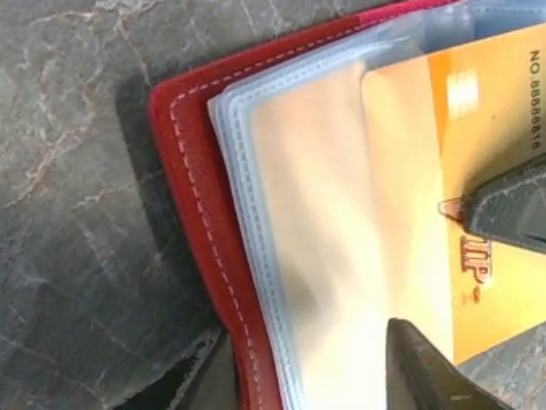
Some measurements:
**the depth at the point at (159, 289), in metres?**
0.140 metres

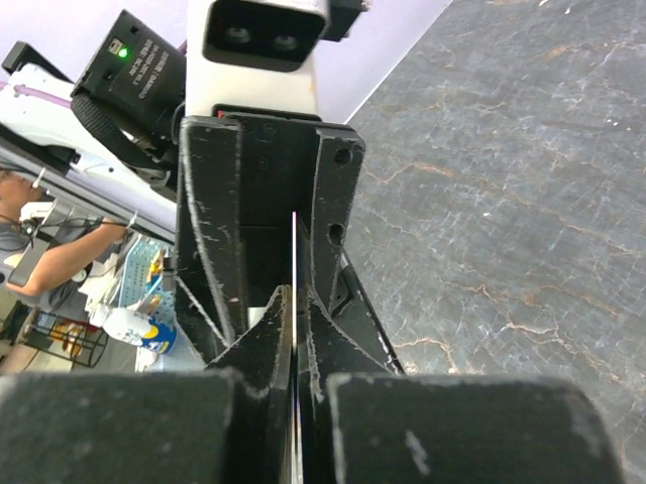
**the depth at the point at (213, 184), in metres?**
0.165 metres

